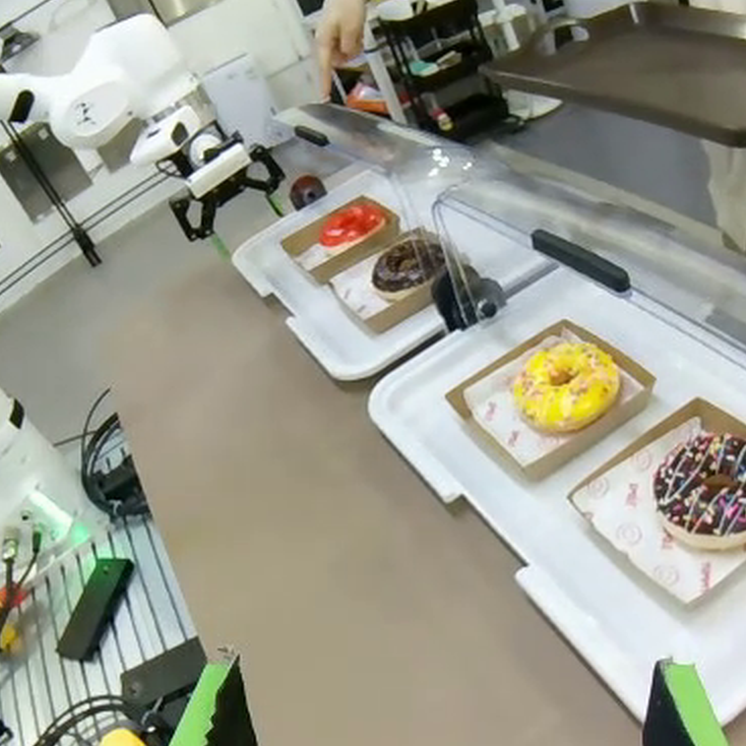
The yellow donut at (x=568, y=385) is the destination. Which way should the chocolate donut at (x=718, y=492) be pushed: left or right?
left
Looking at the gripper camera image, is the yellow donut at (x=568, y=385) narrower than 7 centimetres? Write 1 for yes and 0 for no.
0
